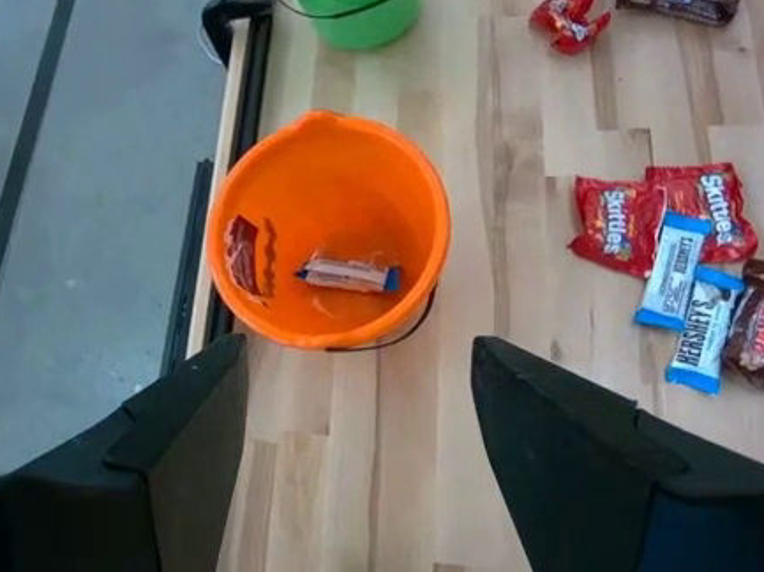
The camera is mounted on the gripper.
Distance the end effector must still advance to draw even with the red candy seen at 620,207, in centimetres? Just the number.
35.6
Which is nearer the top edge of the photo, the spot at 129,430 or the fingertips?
the fingertips
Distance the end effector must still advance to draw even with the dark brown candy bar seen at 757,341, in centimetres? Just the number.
26.8
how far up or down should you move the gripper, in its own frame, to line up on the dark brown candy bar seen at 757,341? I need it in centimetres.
down 13.9
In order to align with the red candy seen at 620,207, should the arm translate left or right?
right
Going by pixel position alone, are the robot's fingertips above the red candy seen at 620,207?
no
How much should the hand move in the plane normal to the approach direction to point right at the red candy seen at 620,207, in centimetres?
right 24.2, down 6.3
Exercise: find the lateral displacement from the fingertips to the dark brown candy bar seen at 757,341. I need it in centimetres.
right 31.2
